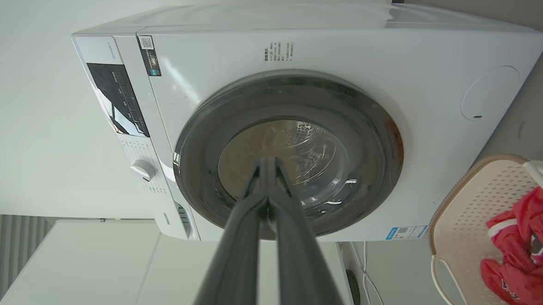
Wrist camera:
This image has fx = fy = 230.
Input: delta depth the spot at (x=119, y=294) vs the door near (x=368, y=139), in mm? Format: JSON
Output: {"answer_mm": 700}
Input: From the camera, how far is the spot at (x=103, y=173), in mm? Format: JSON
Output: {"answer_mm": 1280}
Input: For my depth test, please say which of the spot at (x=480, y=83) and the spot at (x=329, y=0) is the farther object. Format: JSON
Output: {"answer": "spot at (x=329, y=0)"}
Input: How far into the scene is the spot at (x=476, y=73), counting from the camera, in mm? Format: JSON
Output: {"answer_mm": 400}
